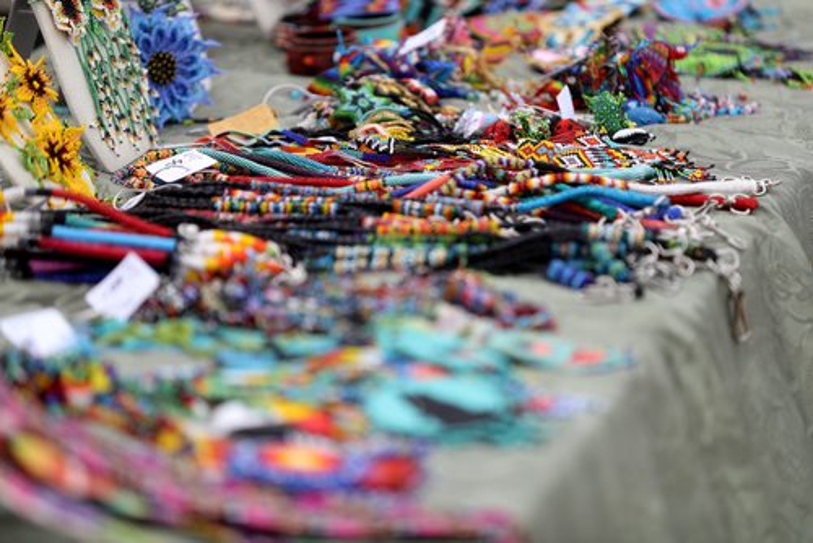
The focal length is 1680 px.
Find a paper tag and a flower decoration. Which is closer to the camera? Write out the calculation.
Paper tag: pixel (124, 288), depth ≈ 80.9 cm
Flower decoration: pixel (173, 62), depth ≈ 110.8 cm
Comparison: 80.9 < 110.8
Closer: paper tag
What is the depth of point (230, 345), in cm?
76.0
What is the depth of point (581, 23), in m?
1.323
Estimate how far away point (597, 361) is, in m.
0.738
